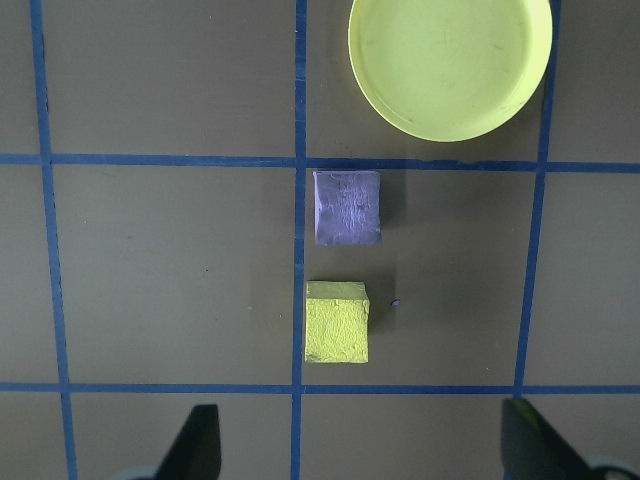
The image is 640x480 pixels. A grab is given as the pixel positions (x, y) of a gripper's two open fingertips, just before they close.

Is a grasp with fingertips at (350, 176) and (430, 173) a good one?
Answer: No

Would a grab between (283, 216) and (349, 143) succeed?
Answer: No

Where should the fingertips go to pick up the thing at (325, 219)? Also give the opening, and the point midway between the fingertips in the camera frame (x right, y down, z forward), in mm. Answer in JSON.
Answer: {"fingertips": [[305, 205], [385, 205]], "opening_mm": 74, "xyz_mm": [20, -31, 427]}

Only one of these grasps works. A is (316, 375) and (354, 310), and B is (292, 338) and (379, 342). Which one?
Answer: B

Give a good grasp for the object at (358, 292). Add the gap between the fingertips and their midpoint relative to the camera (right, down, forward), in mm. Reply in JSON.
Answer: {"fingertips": [[296, 319], [374, 319]], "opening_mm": 75, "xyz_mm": [11, 77, 444]}

